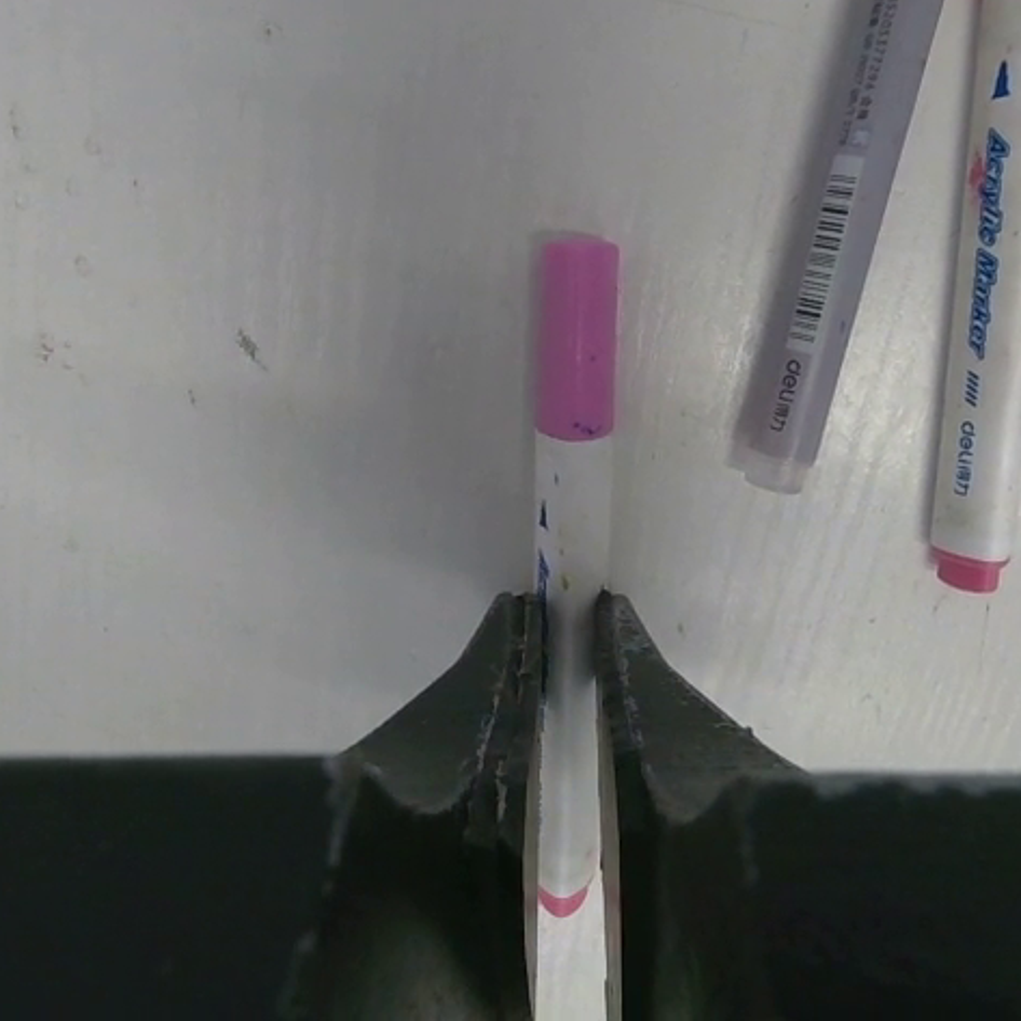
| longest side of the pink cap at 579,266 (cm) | 3.1 |
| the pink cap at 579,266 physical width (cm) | 1.2 |
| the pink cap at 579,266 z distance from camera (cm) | 12.8 |
